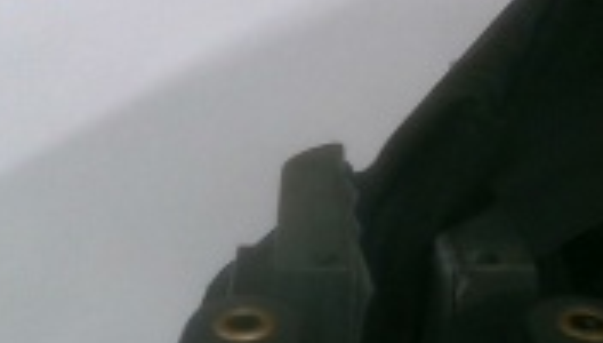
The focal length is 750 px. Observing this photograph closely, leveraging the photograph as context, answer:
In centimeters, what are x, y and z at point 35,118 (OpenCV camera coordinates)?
(-10.5, -2.1, 29.3)

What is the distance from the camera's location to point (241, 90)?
324 mm

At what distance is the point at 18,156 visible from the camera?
282 millimetres

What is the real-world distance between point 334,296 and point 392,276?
26mm

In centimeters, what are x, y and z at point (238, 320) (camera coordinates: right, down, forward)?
(-0.6, 1.5, 7.6)

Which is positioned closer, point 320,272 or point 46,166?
point 320,272

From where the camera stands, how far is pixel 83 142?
11.49 inches

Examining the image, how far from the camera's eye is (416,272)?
10.7cm

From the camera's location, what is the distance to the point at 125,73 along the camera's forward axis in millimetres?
316

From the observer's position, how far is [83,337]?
0.248 metres

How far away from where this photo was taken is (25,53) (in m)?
0.310

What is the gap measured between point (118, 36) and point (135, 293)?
0.407ft

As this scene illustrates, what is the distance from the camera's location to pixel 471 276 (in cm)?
7.9

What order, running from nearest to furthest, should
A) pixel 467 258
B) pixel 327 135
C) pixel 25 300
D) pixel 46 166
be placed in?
pixel 467 258, pixel 25 300, pixel 46 166, pixel 327 135

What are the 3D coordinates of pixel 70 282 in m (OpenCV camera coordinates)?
(-0.080, 0.039, 0.258)

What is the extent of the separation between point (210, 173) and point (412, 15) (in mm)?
147

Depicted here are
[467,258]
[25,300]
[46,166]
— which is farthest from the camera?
[46,166]

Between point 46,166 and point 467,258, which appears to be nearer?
point 467,258

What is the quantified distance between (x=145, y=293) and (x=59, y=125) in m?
0.080

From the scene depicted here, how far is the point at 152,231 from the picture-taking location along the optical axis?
0.906 feet

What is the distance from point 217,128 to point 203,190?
3.1 cm

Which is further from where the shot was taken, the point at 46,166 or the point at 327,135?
the point at 327,135

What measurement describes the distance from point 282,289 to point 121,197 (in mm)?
209
